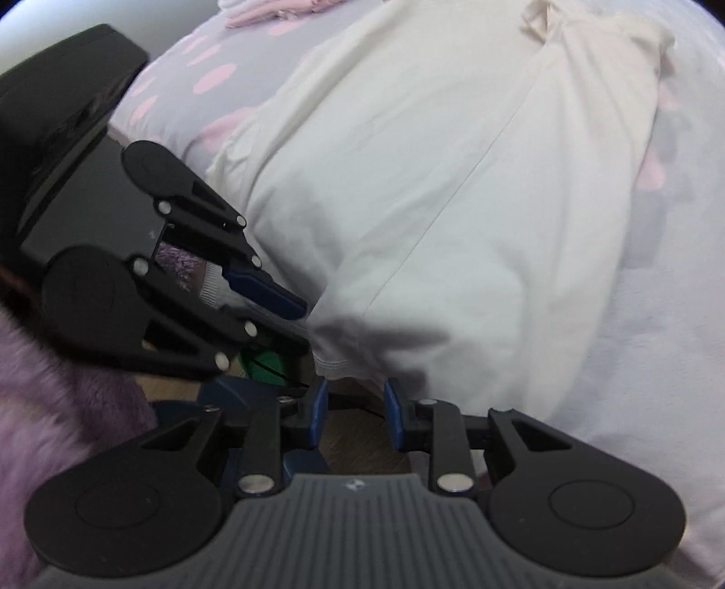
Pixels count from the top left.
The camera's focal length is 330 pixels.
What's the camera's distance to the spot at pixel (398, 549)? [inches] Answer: The spot at pixel (398, 549) lies at roughly 1.6in from the camera.
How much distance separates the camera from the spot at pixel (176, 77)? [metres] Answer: The z-distance from the camera to the spot at pixel (176, 77) is 0.454m.
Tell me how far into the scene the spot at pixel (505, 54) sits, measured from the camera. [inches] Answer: The spot at pixel (505, 54) appears at a camera distance of 9.6in.
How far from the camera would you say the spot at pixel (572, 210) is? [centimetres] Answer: The distance from the camera to the spot at pixel (572, 210) is 16.1cm.
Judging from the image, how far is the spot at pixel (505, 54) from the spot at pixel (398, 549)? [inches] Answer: The spot at pixel (398, 549) lies at a distance from the spot at pixel (505, 54) of about 14.8in.
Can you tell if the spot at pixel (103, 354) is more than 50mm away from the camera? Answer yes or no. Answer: Yes.
